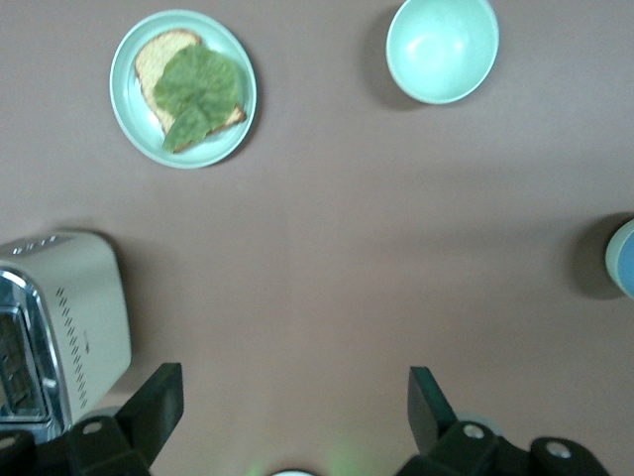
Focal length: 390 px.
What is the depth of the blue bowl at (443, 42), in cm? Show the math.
Real span ≈ 13.4 cm
Edges: (386, 52), (496, 52)
Apparent span = 496 - 386 = 110 px
Depth = focal length · real span / apparent span = 390 · 13.4 / 110 = 47.5 cm
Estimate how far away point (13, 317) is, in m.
0.440
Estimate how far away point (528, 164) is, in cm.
55.1
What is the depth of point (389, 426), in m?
0.672
